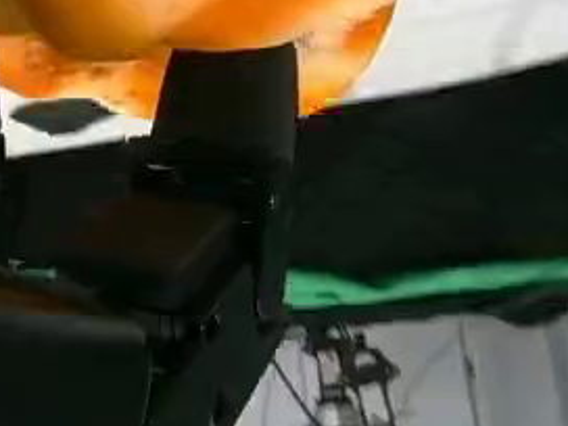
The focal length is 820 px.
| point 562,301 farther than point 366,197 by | 9.8 in |
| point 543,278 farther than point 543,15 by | 18.0 in |
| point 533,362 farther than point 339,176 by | 41.4 in |
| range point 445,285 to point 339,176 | 5.5 in |
